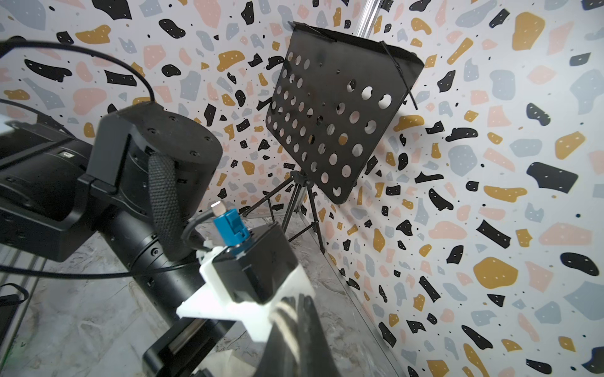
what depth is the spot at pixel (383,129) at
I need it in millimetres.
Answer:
~349 mm
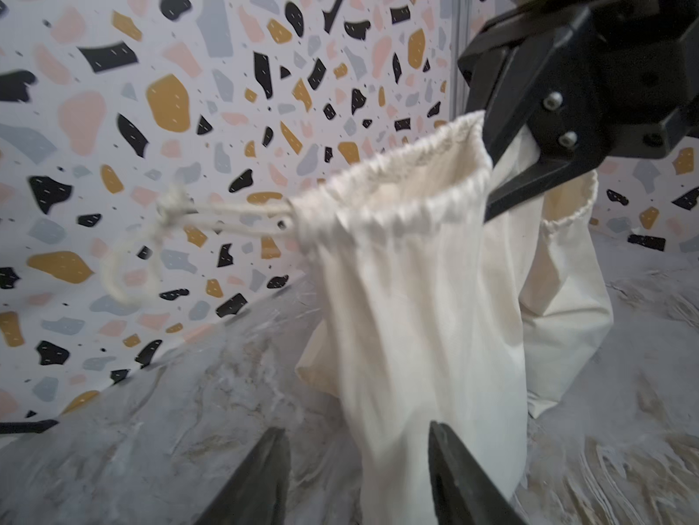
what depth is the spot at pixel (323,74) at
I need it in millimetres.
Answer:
~538 mm
